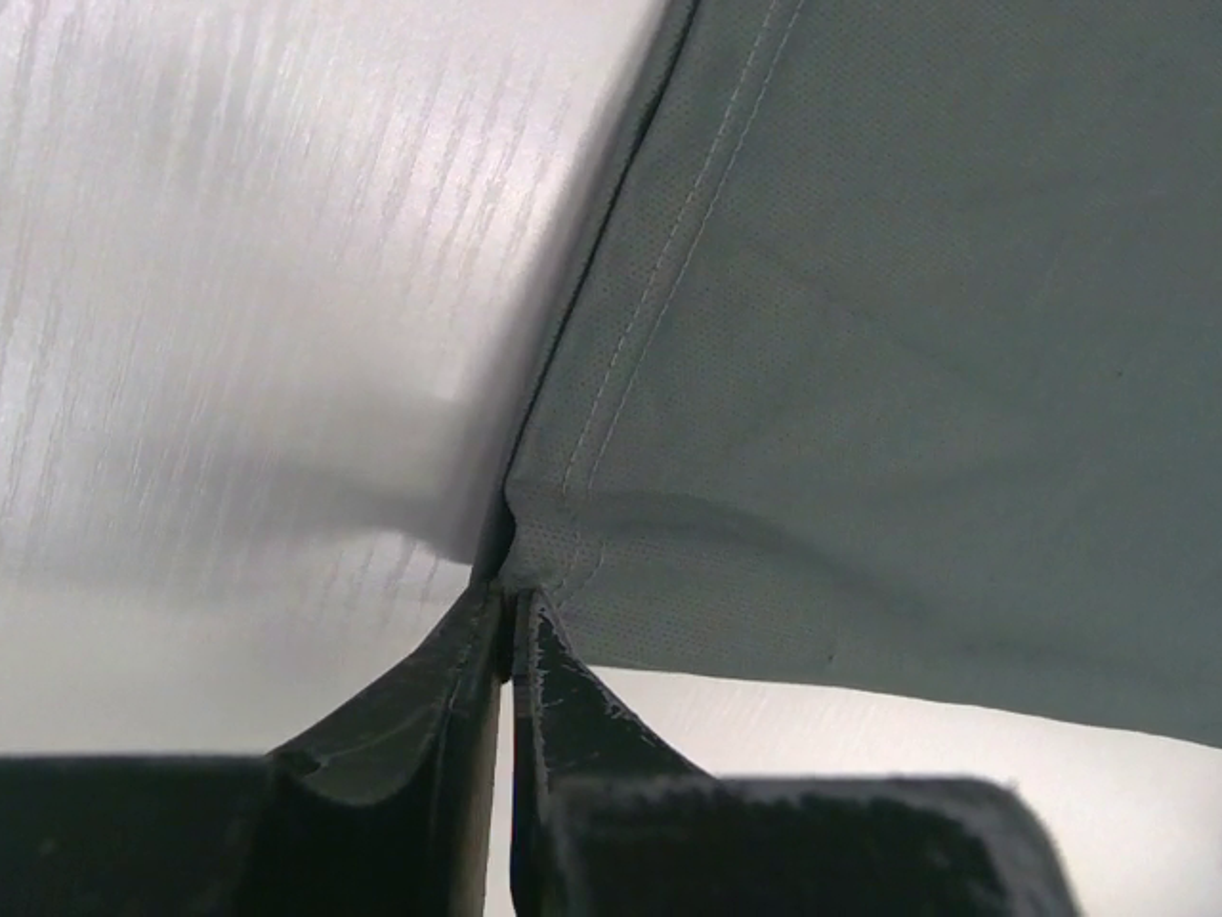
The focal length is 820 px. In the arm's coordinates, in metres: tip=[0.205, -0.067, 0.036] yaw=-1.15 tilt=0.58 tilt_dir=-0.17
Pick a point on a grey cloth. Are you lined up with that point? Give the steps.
Grey cloth: pixel (930, 459)
Going straight down, the gripper lands at: (470, 538)
Error right in the image ≈ 0.119 m
Error up in the image ≈ 0.005 m
Image right, in the arm's axes = (cos(yaw), sin(yaw)) = (cos(-1.15), sin(-1.15)) = (0.408, -0.913)
Image up, in the arm's axes = (-sin(yaw), cos(yaw)) = (0.913, 0.408)
Move = error right * image right + error up * image up = 0.119 * (0.408, -0.913) + 0.005 * (0.913, 0.408) = (0.053, -0.107) m
Target = tip + move = (0.205, -0.067) + (0.053, -0.107) = (0.258, -0.174) m
Distance to move = sqrt(0.053^2 + (-0.107)^2) = 0.119 m
Lined up (within 0.02 m)? 0.119 >= 0.02, so no
